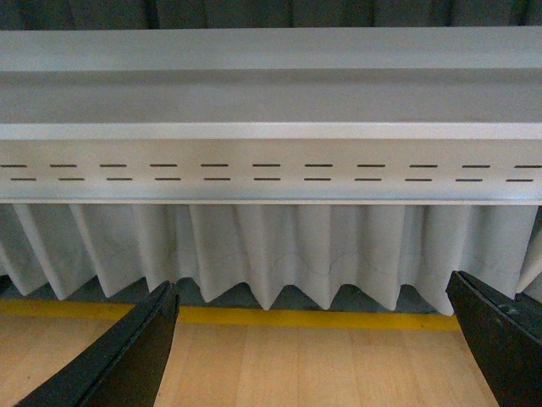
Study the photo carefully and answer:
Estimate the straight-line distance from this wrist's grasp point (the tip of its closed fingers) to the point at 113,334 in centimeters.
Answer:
5.1

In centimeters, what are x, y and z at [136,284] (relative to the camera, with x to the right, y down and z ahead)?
(-32.8, 18.7, 81.9)

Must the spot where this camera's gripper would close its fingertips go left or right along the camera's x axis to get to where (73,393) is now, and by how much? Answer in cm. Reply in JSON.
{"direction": "left", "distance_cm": 4.4}

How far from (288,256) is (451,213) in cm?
35.9

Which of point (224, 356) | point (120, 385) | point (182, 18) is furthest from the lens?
point (224, 356)

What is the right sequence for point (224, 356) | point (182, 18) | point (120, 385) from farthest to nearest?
point (224, 356), point (182, 18), point (120, 385)

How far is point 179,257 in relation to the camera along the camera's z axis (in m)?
0.81

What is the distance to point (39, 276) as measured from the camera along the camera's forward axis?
802 mm

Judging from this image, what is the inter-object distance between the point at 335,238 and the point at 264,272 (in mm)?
178

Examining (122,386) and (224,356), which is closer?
(122,386)

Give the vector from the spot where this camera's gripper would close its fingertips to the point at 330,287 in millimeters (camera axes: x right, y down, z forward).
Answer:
(125, 157, 654)

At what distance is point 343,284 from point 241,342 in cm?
26.8

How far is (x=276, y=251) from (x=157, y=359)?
2.220 ft

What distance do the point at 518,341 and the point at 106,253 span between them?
0.85 metres

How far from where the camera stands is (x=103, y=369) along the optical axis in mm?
66

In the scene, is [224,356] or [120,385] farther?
[224,356]

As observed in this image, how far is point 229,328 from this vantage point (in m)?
0.77

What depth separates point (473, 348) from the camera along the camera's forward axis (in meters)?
0.09

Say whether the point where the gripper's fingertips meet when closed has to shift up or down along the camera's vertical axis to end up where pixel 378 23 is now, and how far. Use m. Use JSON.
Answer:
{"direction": "up", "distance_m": 0.330}

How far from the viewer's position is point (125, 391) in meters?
0.07

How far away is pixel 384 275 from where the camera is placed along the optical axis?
0.76 meters

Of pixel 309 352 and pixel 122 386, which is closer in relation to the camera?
pixel 122 386

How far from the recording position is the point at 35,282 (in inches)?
30.80

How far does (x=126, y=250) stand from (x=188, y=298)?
0.19m

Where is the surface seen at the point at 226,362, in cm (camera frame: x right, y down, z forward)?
(-9.5, 32.9, 71.5)

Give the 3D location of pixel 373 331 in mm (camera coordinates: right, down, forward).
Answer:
(230, 279, 758)

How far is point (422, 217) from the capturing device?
0.74 meters
